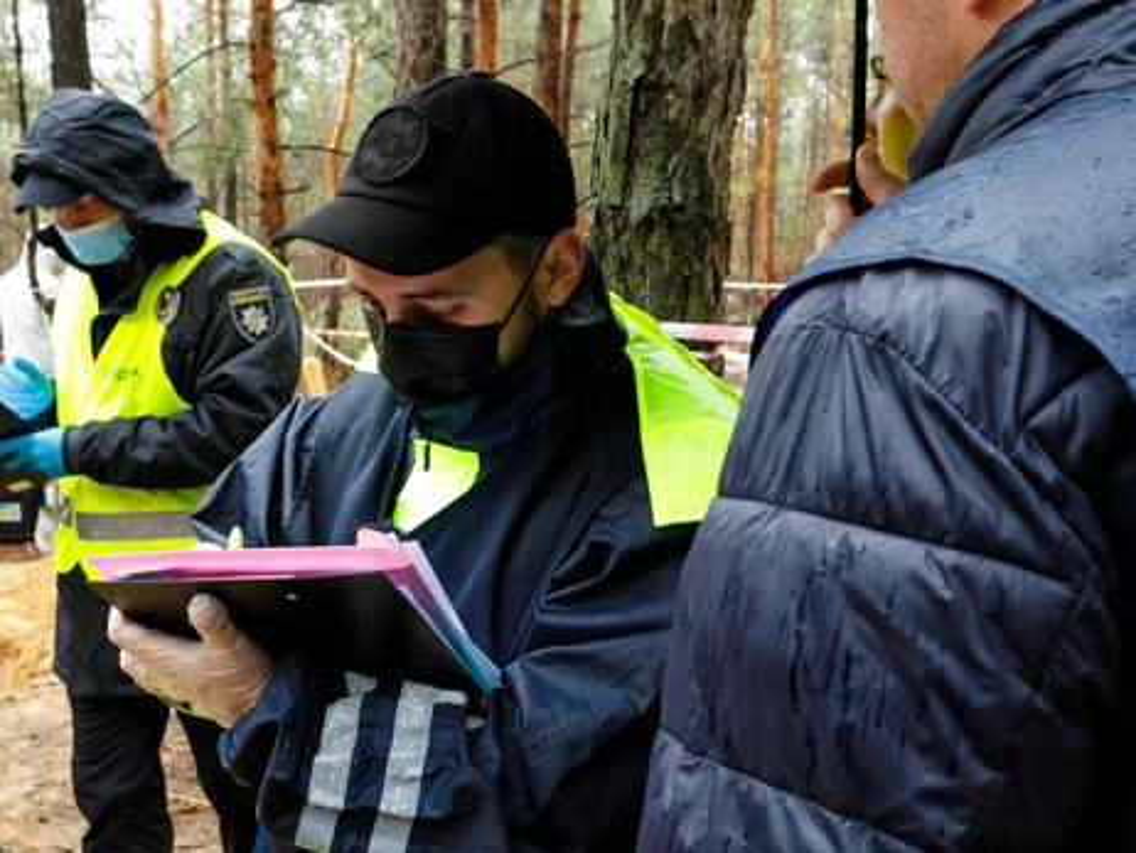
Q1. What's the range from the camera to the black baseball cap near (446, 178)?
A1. 1.4 meters, roughly.

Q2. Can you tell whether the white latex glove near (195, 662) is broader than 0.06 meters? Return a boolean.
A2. True

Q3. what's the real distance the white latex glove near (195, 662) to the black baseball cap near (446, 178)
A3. It's about 0.4 meters.

